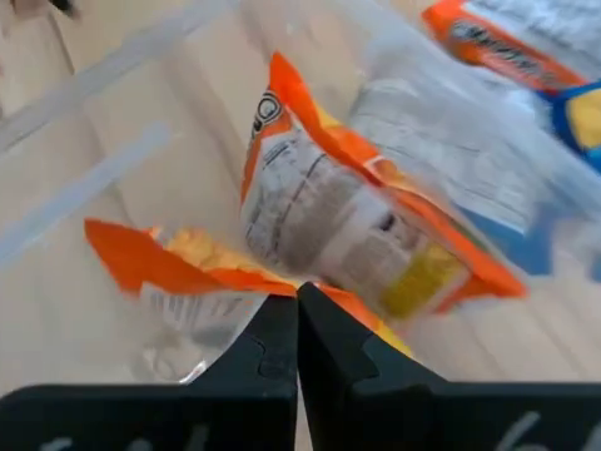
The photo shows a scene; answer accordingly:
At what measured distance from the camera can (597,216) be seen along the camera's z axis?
0.881ft

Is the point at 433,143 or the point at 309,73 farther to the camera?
the point at 309,73

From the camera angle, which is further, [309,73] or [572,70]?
[309,73]

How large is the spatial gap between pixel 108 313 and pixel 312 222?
16.1cm

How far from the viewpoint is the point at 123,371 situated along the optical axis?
0.774 feet

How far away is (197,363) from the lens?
23.9cm

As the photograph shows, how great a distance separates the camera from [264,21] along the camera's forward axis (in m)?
0.331

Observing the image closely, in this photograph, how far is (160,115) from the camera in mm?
298

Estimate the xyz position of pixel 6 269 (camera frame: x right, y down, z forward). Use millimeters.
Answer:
(-199, 30, 255)

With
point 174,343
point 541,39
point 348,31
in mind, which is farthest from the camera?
point 348,31

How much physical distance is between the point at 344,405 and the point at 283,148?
11.9cm

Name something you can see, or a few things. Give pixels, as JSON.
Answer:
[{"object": "orange noodle packet", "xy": [190, 278]}]

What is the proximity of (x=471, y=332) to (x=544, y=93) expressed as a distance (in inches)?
6.08

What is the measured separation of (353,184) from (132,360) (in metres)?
0.178

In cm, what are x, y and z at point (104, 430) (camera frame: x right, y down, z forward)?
(-1.7, 1.8, 3.4)

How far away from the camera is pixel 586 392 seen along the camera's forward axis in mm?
38

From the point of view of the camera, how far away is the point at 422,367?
2.60 inches

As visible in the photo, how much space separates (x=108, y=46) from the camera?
1.051 feet
